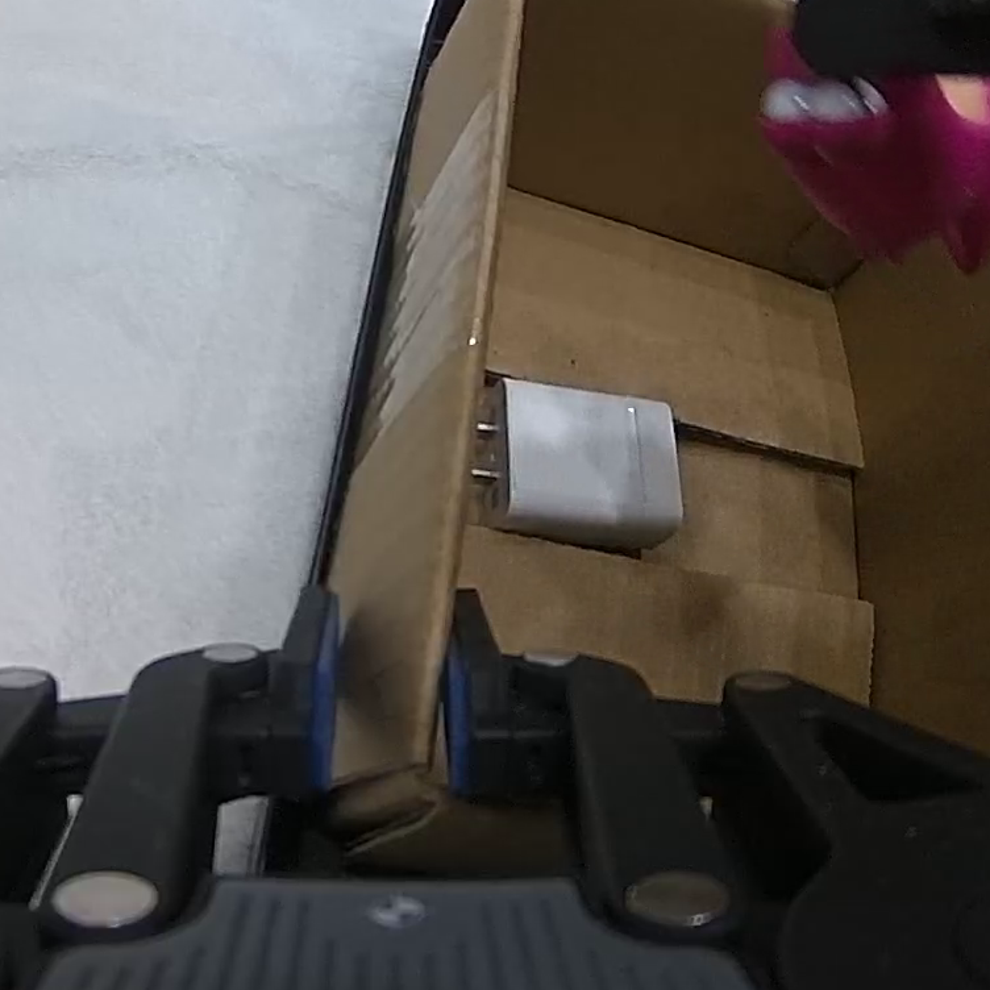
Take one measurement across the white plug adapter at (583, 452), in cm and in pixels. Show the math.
True size ~ 3.7 cm
Endpoints: (569, 545), (593, 393)
Apparent size = sqrt((593 - 569)**2 + (545 - 393)**2) = 154 px
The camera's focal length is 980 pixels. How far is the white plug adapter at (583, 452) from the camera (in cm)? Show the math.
Distance from the camera = focal length * true size / apparent size = 980 * 3.7 / 154 = 23.5 cm
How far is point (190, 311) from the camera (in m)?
0.248
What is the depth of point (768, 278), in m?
0.288
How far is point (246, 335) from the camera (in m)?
0.249
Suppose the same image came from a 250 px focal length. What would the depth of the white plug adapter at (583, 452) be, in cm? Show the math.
Distance from the camera = focal length * true size / apparent size = 250 * 3.7 / 154 = 6.0 cm
